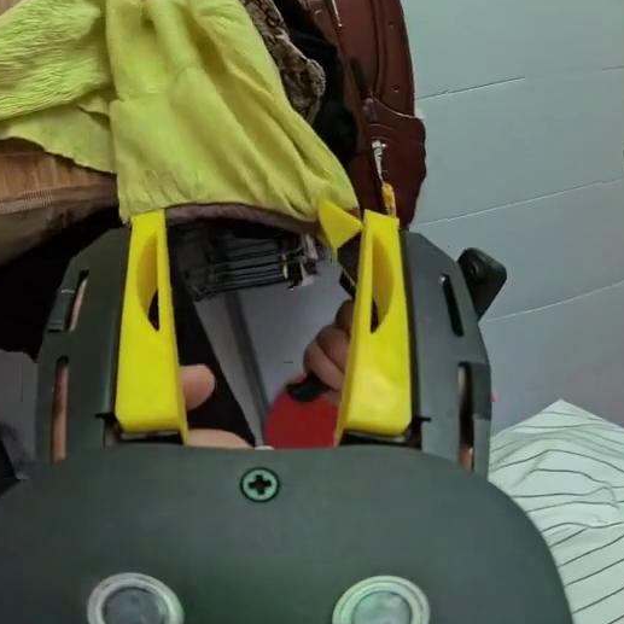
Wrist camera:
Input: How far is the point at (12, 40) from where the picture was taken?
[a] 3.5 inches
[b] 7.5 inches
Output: b
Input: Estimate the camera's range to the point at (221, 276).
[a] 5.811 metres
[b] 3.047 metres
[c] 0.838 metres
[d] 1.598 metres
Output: d
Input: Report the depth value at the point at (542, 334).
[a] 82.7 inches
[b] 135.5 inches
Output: a
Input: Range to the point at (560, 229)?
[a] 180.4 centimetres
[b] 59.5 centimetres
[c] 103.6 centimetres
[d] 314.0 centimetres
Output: a
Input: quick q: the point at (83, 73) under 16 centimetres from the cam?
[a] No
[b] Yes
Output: a
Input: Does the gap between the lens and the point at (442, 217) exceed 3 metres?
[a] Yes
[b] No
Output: b
